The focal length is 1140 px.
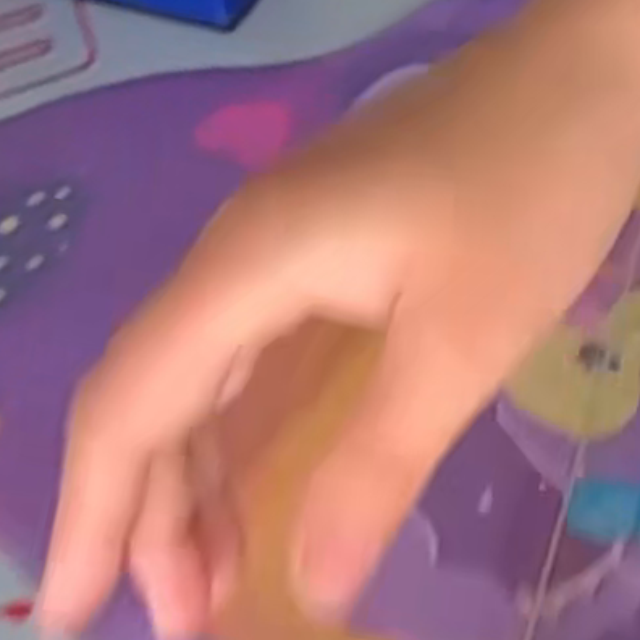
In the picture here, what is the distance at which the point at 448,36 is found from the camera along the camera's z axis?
0.557m

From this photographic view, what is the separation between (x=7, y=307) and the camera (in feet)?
1.663

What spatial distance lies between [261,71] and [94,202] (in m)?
0.107

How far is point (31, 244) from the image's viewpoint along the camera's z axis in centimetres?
52.9

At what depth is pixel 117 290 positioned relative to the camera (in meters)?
0.497

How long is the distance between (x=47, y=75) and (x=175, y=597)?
418 mm

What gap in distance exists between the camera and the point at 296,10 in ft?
1.953

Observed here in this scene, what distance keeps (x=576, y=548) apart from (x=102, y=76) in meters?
0.382

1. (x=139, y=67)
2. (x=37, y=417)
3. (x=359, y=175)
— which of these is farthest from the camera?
(x=139, y=67)

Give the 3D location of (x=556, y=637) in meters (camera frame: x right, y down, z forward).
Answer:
(0.061, 0.081, 0.295)

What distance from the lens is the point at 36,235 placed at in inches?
20.93

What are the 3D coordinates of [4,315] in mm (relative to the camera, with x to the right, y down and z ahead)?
(-134, -3, 504)

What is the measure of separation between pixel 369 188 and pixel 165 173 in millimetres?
349

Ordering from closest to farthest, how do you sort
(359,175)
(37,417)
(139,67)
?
1. (359,175)
2. (37,417)
3. (139,67)

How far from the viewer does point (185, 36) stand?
0.593 metres

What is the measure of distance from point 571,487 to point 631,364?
0.059 m

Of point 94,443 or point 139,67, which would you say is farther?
point 139,67

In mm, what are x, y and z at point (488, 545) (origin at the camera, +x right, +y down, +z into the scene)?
(47, 62, 317)

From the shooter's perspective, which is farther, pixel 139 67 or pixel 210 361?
pixel 139 67

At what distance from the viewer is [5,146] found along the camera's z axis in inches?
22.72

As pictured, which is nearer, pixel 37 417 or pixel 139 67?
pixel 37 417

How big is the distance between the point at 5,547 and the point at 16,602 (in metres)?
0.024

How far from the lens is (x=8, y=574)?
0.429 meters
